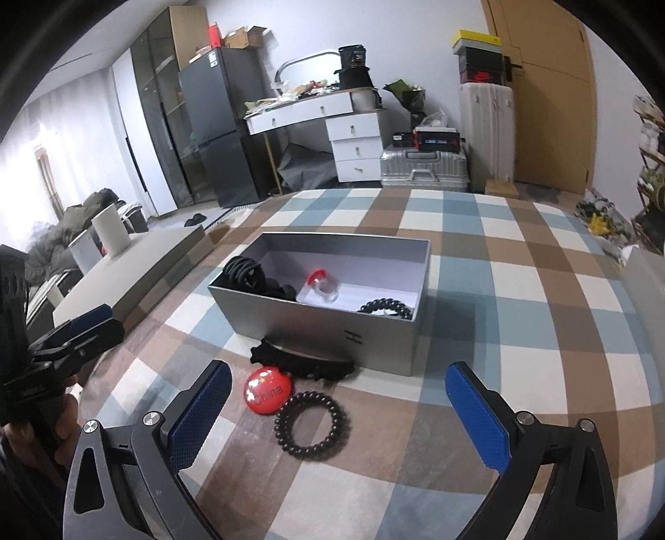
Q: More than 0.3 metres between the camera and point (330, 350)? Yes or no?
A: No.
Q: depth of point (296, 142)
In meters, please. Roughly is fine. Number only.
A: 2.00
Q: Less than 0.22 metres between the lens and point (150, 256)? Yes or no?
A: No.
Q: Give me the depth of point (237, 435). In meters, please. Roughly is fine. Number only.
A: 0.17
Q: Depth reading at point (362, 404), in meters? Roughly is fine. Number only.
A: 0.18
